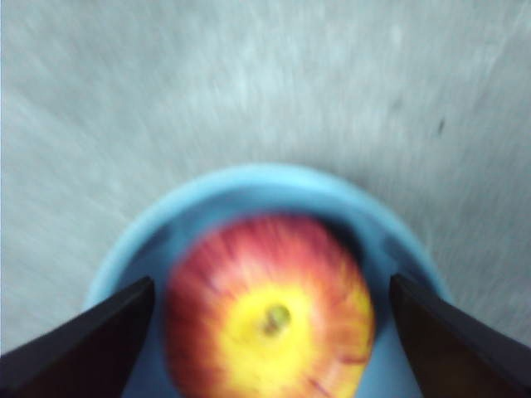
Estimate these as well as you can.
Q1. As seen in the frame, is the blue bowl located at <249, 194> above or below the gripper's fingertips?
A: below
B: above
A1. B

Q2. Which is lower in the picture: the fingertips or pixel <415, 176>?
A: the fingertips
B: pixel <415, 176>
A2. A

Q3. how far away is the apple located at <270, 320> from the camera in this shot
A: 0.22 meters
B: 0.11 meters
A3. B

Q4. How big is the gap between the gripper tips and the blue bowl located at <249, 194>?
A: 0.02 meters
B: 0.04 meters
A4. B

